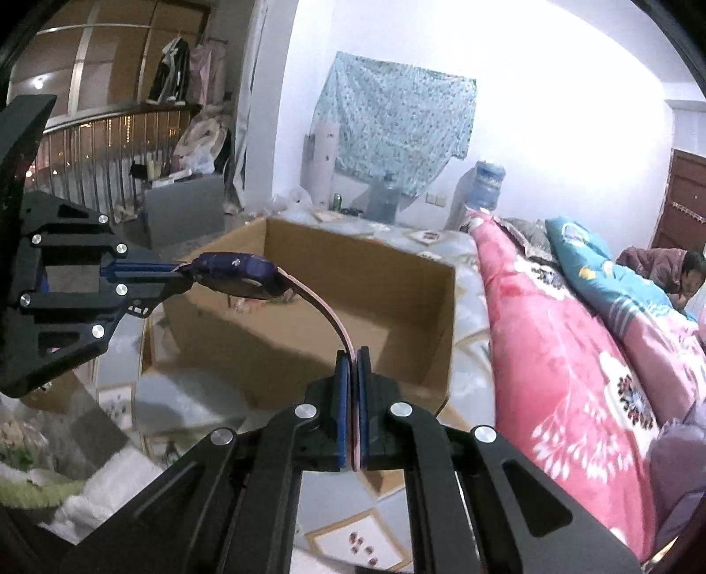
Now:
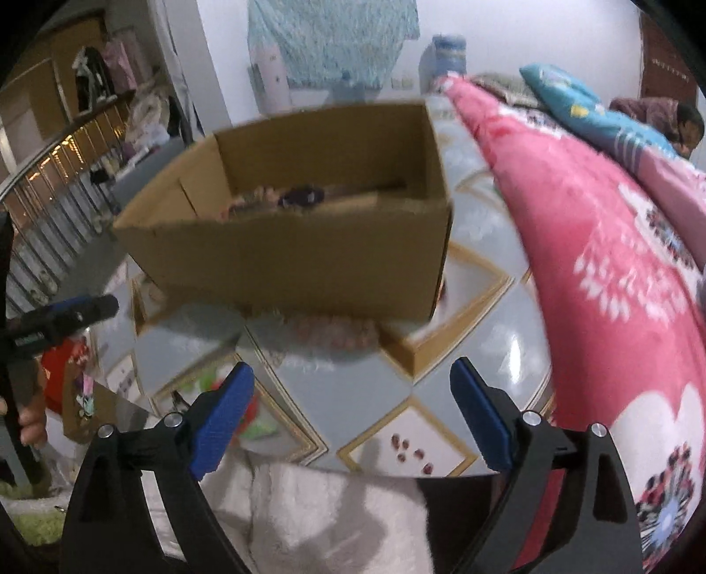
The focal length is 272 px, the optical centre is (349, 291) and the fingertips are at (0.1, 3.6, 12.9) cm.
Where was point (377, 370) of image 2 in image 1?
[352, 483]
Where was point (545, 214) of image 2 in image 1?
[523, 381]
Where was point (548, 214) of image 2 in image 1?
[526, 382]
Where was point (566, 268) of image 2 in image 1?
[526, 432]
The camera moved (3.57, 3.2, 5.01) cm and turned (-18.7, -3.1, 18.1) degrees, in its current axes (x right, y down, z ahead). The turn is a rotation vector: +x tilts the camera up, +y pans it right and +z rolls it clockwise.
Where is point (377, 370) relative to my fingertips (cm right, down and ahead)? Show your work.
Same point in image 1: (352, 483)
Lens distortion: too large to triangulate
Depth ≈ 18.9 cm
Right of the camera ≈ 2.0 cm
Down from the camera ≈ 5.7 cm
Offset = (right, down, depth) - fingertips = (2.0, 5.7, 18.9) - (0.1, 3.6, 12.9) = (1.9, 2.1, 6.0) cm
Between the fingers? no
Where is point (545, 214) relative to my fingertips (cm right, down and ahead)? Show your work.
Same point in image 1: (523, 381)
Lens distortion: too large to triangulate
Depth ≈ 23.3 cm
Right of the camera ≈ 21.5 cm
Down from the camera ≈ -8.5 cm
Offset = (right, down, depth) - fingertips = (21.5, -8.5, 23.3) - (0.1, 3.6, 12.9) = (21.4, -12.1, 10.4) cm
Between the fingers? no
